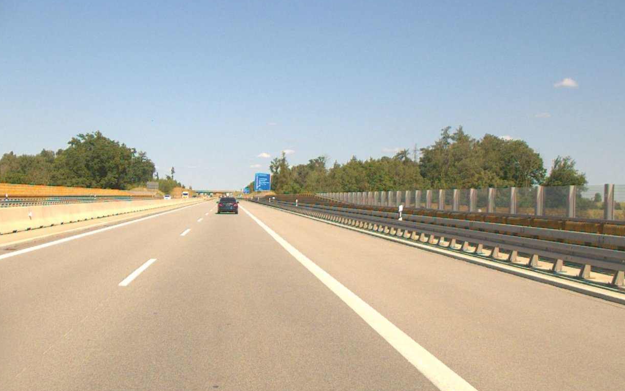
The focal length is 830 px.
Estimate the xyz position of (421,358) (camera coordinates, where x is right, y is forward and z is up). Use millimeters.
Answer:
(1028, 8004, -1482)

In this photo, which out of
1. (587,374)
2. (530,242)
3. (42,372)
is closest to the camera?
(42,372)

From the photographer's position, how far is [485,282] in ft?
50.0

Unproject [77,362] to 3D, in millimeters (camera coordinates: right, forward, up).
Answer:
(-2138, 7418, -1451)

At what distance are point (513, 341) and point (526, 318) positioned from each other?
1.87 m

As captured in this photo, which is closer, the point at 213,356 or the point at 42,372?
the point at 42,372

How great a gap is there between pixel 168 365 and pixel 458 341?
323cm

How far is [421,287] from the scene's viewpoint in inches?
563

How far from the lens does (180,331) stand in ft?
30.3

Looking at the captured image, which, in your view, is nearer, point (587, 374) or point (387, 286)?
point (587, 374)

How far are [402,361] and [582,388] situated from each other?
5.27 feet

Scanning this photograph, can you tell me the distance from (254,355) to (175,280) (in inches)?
275

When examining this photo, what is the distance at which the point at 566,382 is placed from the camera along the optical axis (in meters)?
7.10

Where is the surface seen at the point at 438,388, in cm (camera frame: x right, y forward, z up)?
(102, 683, -149)

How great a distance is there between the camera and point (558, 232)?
57.0 ft

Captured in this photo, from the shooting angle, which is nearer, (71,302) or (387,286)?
(71,302)

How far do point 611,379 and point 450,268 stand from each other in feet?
34.9

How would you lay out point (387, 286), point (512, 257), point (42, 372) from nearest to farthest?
1. point (42, 372)
2. point (387, 286)
3. point (512, 257)

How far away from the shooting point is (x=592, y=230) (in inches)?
731

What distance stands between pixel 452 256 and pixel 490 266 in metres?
2.73

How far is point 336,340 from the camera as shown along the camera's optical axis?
29.5 ft

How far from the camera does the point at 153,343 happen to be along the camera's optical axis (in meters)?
8.51

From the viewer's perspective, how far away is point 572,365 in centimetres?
795
